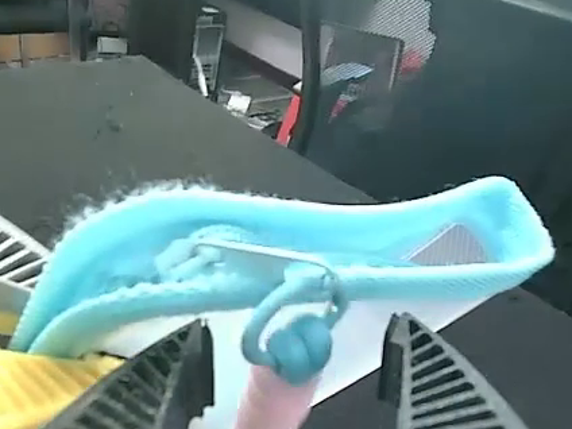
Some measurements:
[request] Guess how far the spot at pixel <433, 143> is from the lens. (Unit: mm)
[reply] 874 mm
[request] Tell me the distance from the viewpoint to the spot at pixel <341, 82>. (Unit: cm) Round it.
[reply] 92 cm
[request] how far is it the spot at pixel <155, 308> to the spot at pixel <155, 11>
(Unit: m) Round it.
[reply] 2.43 m
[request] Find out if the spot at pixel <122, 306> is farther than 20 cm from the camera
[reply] nope
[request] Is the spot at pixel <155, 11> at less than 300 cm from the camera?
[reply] yep
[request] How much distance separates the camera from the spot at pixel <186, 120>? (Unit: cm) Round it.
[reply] 61 cm
